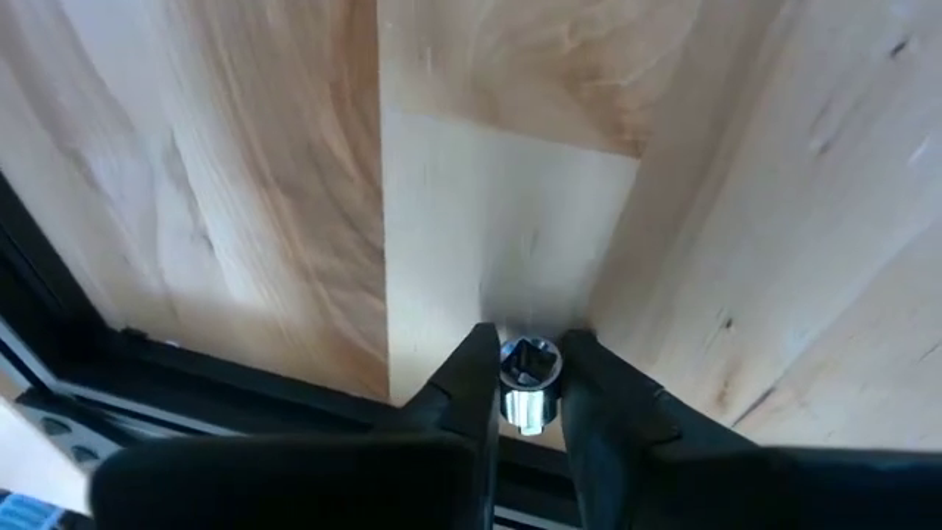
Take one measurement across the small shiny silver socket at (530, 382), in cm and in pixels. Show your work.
Physical size: about 2.0 cm
Edge pixels: (527, 435), (533, 338)
Apparent size = sqrt((533 - 527)^2 + (435 - 338)^2) = 97 px
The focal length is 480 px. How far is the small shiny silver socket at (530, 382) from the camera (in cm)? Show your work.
Distance = focal length * physical size / apparent size = 480 * 2.0 / 97 = 9.9 cm
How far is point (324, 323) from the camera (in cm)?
11.8
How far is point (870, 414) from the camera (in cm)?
9.8
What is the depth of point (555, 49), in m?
0.066
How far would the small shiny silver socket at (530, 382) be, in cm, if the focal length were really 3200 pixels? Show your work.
Distance = focal length * physical size / apparent size = 3200 * 2.0 / 97 = 66.0 cm
